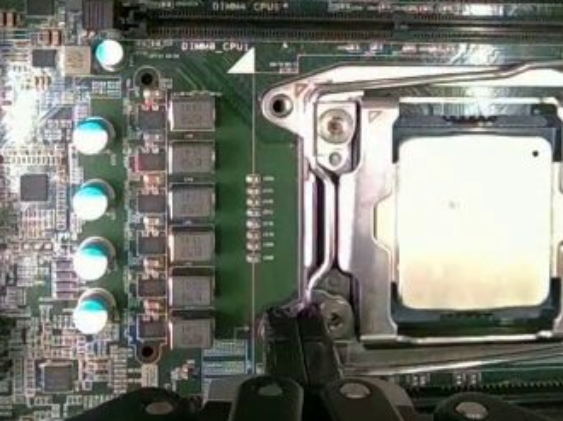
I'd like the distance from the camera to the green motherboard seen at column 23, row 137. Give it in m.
0.163m
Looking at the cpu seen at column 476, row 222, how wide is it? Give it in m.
0.040m
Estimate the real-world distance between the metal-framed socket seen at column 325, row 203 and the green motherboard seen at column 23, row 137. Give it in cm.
7.5cm
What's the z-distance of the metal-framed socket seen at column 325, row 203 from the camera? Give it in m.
0.165m
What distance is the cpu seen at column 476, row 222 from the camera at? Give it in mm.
165mm
